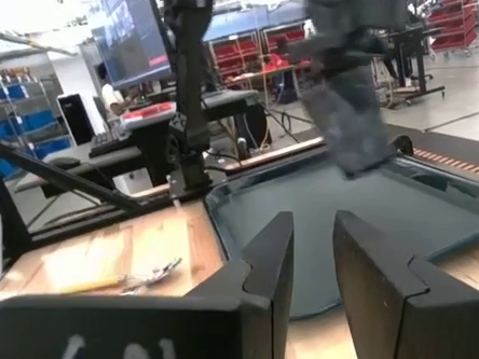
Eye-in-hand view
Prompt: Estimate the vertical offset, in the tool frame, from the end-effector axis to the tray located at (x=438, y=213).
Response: 0.175 m down.

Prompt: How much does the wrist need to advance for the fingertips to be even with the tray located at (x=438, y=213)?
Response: 0.333 m.

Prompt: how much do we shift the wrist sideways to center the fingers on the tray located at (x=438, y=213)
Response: 0.207 m to the right.

